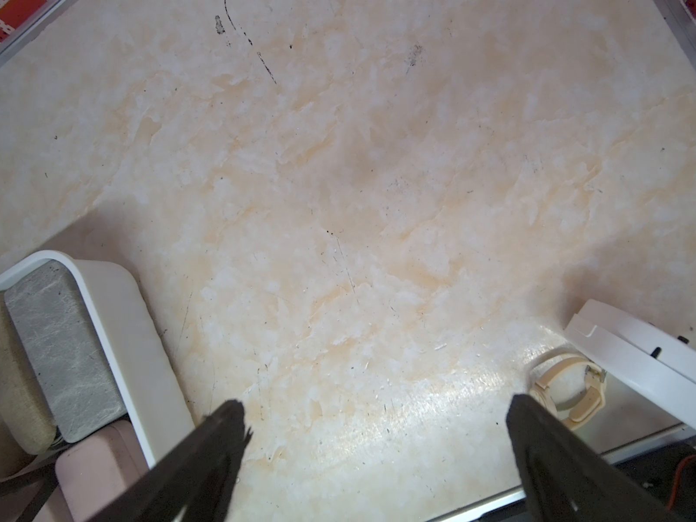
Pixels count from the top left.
the depth at the point at (327, 346)? Measure in mm. Format: JSON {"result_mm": 321}
Estimate the camera's range to the point at (654, 35). Measure in mm. Format: JSON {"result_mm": 242}
Checking: how far is the point at (62, 94) from my camera right now? Measure in mm. Format: JSON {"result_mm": 425}
Report the depth value at the point at (417, 435). Measure in mm. Format: JSON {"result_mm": 294}
